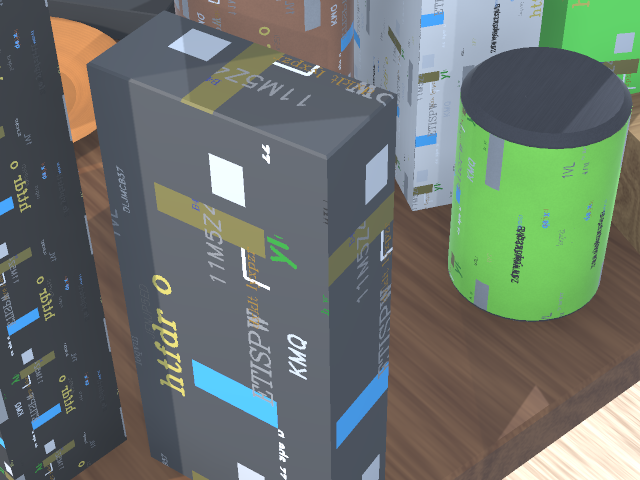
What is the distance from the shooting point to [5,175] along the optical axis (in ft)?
1.348

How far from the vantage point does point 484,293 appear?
1.887ft

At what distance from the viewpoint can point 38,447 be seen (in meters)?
0.490

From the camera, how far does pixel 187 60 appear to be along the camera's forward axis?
393 millimetres

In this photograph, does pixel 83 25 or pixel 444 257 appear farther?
pixel 83 25

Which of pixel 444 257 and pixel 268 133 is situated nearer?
pixel 268 133

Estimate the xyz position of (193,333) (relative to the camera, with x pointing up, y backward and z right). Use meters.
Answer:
(-0.034, -0.449, -0.046)

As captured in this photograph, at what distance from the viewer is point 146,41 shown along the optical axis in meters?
0.402

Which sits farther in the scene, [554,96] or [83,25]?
[83,25]

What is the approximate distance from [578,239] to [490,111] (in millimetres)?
73

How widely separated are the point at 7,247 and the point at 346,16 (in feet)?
0.760

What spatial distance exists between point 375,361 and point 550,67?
17.7 cm

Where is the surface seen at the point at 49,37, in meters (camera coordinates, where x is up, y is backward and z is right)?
(0.065, -0.397, -0.087)

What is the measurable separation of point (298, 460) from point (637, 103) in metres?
0.273

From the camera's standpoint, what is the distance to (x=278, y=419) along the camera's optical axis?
1.474ft

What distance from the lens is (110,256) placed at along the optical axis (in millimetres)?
621

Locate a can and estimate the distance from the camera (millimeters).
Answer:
(535, 181), 522 millimeters

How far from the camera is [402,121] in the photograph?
2.064 feet
